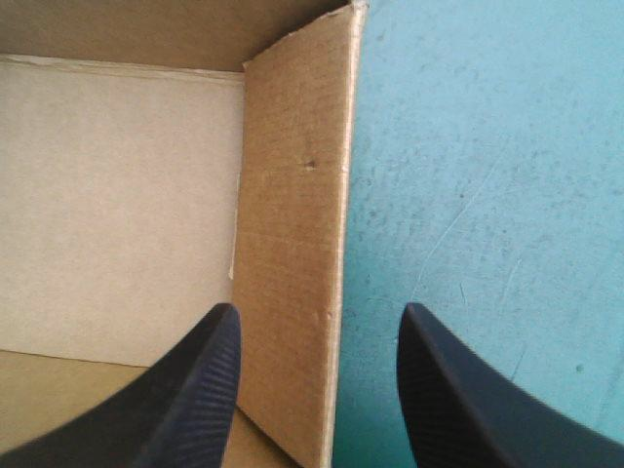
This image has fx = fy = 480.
Please estimate how far the teal-green cover at (x=486, y=197) lies ahead of the gripper tips along its pointing axis. I need it in centimetres. Format: JSON Answer: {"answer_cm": 16.1}
Test item: indicate whether the teal-green cover at (x=486, y=197) is located left or right of the gripper. Format: JSON Answer: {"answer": "right"}
